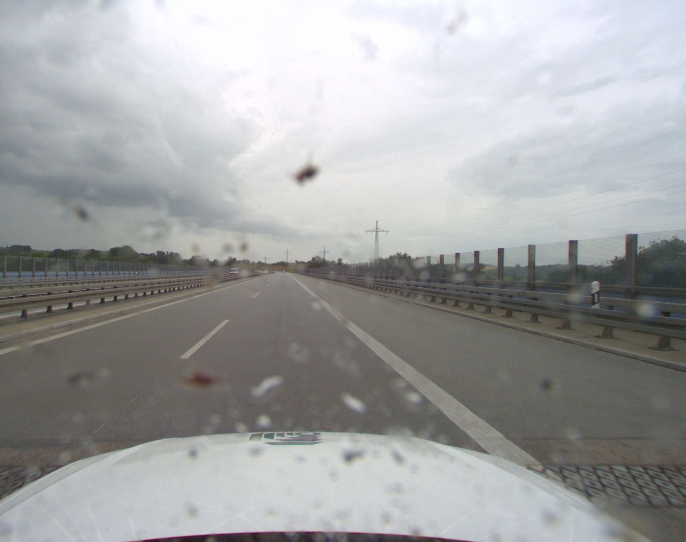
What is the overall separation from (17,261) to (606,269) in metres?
39.3

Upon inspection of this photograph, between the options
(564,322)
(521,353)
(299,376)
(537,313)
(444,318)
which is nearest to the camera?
(299,376)

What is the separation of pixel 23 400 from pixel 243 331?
610 centimetres

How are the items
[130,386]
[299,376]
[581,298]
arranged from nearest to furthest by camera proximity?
[130,386], [299,376], [581,298]

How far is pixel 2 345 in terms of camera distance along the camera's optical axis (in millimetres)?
8139

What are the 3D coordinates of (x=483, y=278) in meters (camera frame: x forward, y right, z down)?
(18.25, 5.35, 0.30)

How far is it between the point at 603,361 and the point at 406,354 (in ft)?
9.75

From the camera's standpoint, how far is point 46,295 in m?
11.7

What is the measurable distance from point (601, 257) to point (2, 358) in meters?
11.8

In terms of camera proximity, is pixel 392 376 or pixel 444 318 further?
pixel 444 318

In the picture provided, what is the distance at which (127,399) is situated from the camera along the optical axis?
4828 millimetres

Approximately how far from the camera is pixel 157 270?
237ft

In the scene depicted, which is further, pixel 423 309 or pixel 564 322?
pixel 423 309

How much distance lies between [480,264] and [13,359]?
54.0 ft

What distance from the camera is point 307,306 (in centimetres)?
1778

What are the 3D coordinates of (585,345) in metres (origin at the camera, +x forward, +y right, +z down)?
(9.14, 4.50, 1.39)

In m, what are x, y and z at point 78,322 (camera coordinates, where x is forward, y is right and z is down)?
(11.96, -7.90, 1.50)

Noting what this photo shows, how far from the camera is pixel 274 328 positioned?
11.2m

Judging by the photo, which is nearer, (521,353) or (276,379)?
(276,379)

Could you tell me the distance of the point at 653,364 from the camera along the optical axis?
7.45 m

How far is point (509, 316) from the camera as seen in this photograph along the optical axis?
13594mm

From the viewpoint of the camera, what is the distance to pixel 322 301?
20.9 m

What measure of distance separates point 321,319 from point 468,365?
6.59 m
